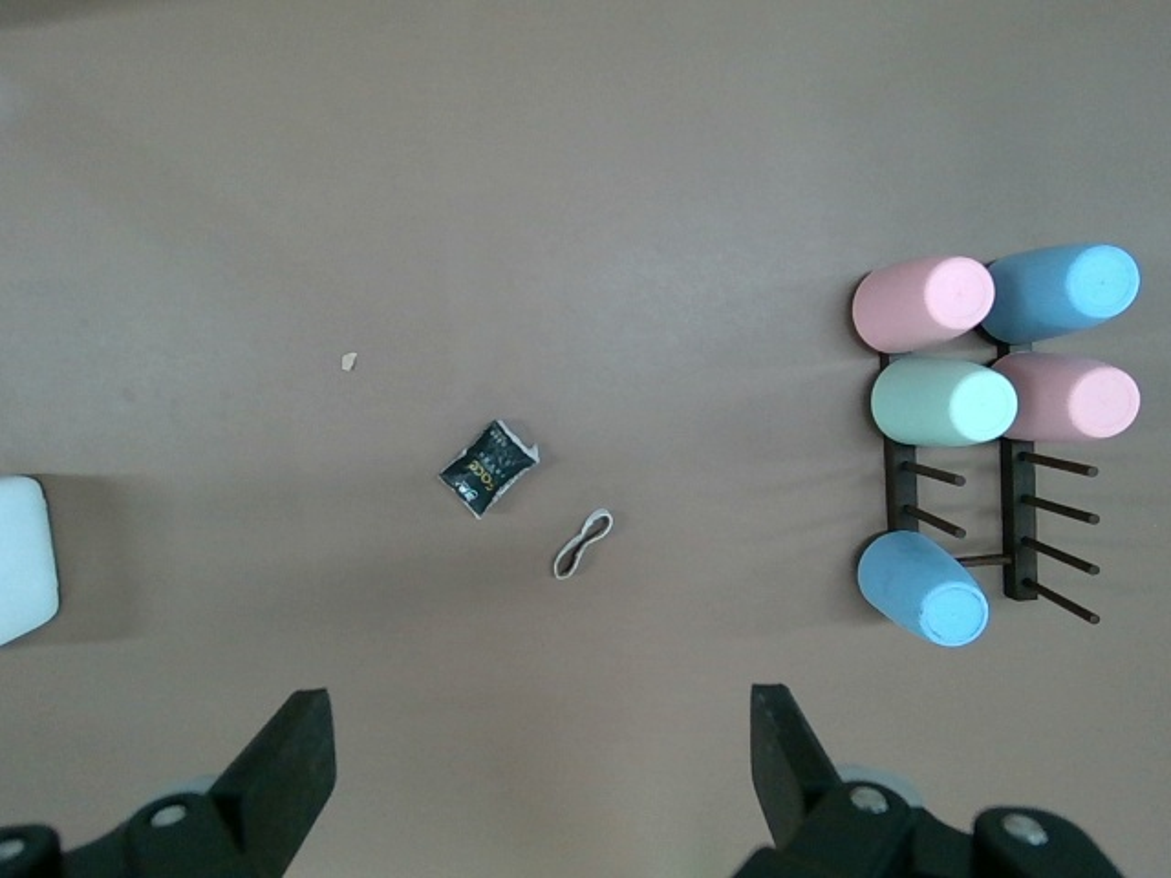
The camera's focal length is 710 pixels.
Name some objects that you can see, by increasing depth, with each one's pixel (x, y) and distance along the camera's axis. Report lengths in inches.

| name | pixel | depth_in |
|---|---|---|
| pink plastic cup | [915, 304] | 20.4 |
| pink plastic cup | [1062, 397] | 20.4 |
| blue plastic cup | [1043, 293] | 20.5 |
| mint green cup | [919, 401] | 21.5 |
| blue plastic cup | [912, 580] | 21.5 |
| black snack packet | [480, 474] | 24.4 |
| white plastic object | [28, 569] | 24.5 |
| black cup rack | [1021, 547] | 25.0 |
| white rubber band | [599, 524] | 25.9 |

